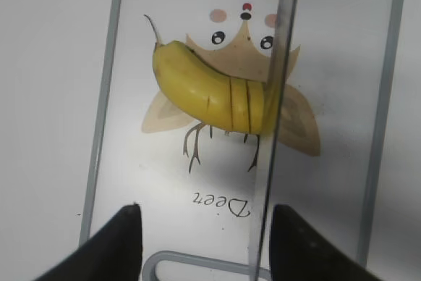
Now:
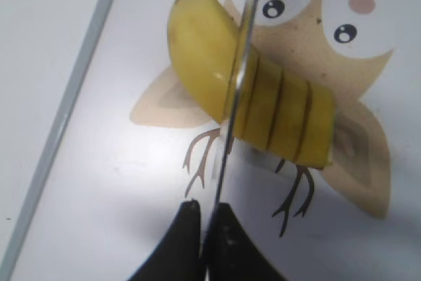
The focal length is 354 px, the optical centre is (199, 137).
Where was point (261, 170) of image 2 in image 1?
[235, 143]
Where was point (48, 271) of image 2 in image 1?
hidden
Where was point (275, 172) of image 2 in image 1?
[243, 142]
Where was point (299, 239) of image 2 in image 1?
[269, 182]
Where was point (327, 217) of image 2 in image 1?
[284, 163]
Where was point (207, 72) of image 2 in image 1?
[184, 90]
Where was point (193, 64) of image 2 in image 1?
[174, 87]
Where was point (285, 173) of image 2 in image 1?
[249, 141]
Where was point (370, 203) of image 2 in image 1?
[309, 147]
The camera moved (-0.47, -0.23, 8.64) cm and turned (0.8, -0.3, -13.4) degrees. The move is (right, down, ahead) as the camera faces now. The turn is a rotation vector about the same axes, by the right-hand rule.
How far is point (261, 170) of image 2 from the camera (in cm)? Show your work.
Same point in image 1: (235, 143)
Lens distortion: small
Without the rotation = (235, 143) rotated by (-0.8, 0.3, 13.4) degrees = (234, 156)
Shift in x = 234 - 261 = -27 px
Pixels from centre = 234 - 199 = 35 px
Depth = (focal length × move right - pixels from centre × move ahead) / shift = (354 × (-0.47) - 35 × 8.64) / (-27) = (-166.38 - 302.4) / (-27) = -468.78 / (-27) = 17.4 cm
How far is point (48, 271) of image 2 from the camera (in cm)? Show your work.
Same point in image 1: hidden, so can't triangulate
Depth by eye ≈ 18.5 cm
